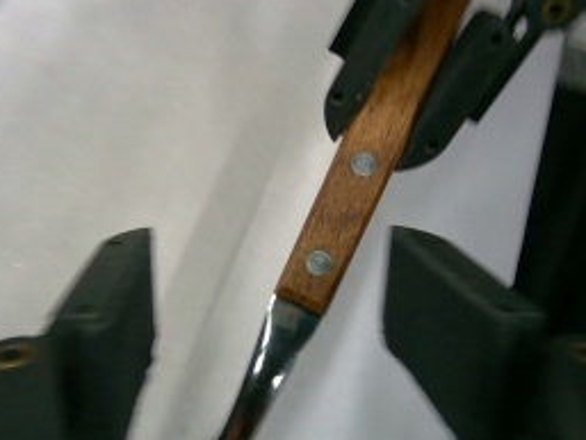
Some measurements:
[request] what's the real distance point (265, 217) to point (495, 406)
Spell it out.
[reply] Eleven centimetres
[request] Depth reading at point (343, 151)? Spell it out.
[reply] Thirteen centimetres
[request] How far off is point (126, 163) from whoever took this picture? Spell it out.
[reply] Seventeen centimetres
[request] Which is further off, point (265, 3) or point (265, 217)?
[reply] Point (265, 3)
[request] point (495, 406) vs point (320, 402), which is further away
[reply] Point (320, 402)
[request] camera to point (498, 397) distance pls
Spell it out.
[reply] Seven centimetres
